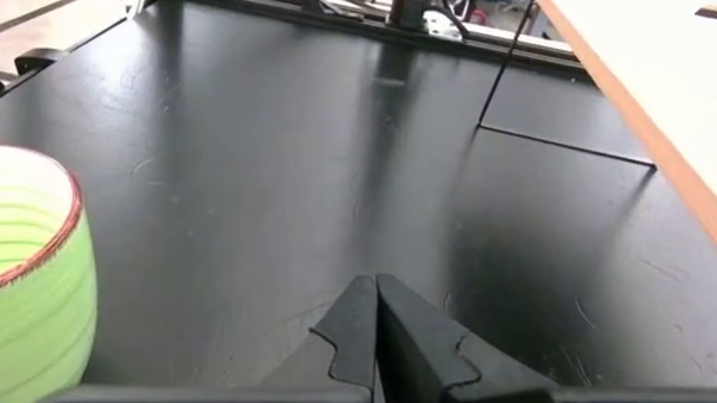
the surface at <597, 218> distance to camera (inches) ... 16.1
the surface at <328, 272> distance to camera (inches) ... 11.8
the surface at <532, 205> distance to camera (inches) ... 15.9
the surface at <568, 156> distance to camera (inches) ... 19.2
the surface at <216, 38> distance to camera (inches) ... 22.4
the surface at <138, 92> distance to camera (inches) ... 17.0
